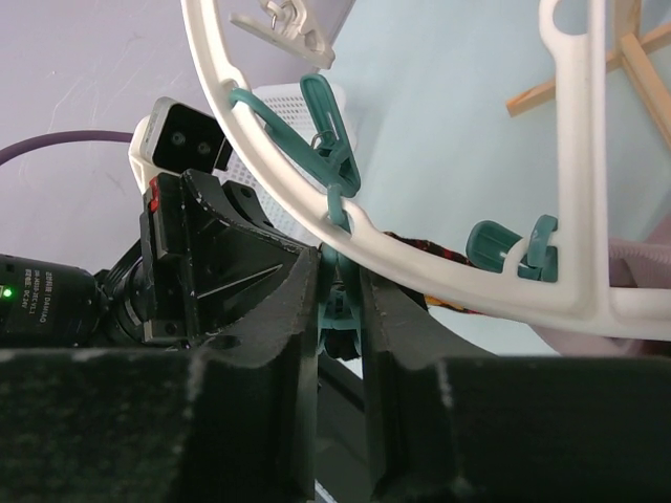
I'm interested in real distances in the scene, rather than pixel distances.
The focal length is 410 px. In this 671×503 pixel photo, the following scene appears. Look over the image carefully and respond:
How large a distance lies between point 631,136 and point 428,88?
31.0 centimetres

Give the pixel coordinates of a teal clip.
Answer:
(341,299)

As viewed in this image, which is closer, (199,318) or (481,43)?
(199,318)

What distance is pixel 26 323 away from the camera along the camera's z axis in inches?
9.16

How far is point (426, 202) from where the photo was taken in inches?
24.74

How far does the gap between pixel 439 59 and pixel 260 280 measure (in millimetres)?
626

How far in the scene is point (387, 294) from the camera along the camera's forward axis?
106 mm

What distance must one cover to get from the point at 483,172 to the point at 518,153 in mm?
49

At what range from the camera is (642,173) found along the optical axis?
478 millimetres

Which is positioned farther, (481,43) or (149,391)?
(481,43)

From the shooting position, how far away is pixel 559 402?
0.033 meters

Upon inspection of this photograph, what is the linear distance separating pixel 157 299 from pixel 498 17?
2.246 ft

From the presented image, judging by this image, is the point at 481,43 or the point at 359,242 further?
the point at 481,43

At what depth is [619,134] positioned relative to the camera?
1.664 ft

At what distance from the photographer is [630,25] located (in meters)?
0.530

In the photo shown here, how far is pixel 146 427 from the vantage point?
33mm

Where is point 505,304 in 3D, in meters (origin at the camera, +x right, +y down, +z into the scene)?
(0.045, 0.015, 0.113)

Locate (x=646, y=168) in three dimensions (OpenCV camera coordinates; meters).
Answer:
(0.344, -0.086, 0.477)

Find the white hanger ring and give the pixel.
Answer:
(472, 275)
